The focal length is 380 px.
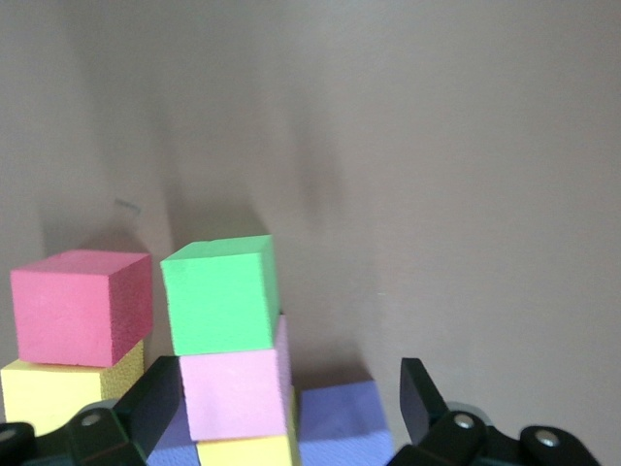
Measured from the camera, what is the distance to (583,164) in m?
0.27

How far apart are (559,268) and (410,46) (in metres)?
0.20

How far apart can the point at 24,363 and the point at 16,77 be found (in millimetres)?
193

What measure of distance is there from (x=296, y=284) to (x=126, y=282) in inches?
4.57

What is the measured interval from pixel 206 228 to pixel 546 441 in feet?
0.77

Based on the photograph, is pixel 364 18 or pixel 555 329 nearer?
pixel 364 18

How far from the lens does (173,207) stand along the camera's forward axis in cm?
27.4

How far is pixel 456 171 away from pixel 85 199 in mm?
269

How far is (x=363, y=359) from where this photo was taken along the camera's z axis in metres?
0.29

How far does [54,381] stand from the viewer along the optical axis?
0.752 ft

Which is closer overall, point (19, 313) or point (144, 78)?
point (19, 313)

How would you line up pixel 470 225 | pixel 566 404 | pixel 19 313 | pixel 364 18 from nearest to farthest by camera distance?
pixel 19 313 → pixel 364 18 → pixel 470 225 → pixel 566 404

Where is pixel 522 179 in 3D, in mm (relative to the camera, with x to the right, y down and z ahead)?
(150, -42, 269)

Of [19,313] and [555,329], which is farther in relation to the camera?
[555,329]

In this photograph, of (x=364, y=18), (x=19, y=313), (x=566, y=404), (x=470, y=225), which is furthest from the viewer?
(x=566, y=404)

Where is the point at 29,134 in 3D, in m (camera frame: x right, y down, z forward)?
(-0.202, -0.073, 0.265)

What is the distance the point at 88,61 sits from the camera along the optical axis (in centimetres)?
25.7

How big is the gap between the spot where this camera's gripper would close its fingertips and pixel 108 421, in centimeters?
7.7

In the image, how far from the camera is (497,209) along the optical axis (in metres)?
0.27

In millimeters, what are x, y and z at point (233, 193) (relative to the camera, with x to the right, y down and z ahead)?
(-58, -31, 272)

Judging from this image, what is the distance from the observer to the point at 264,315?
224 mm

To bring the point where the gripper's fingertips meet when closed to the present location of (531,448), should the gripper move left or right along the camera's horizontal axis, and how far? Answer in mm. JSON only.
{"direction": "right", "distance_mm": 64}

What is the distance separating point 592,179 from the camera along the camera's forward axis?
26.9 centimetres

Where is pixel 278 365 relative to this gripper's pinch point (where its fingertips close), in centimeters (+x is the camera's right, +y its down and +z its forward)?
(-1.2, 2.0, 7.5)

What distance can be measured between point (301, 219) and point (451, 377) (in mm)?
171

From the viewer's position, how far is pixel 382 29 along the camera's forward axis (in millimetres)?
253

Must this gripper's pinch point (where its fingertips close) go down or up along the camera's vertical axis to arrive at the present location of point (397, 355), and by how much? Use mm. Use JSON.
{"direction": "down", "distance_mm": 30}
